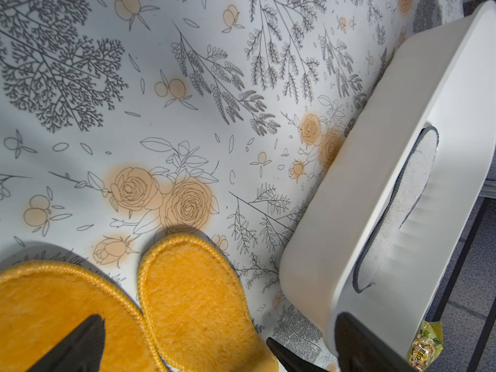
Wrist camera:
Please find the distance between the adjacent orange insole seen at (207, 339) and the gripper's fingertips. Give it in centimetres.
I estimate 13 cm.
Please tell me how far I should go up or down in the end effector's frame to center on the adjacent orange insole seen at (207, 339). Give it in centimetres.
Move 11 cm down.
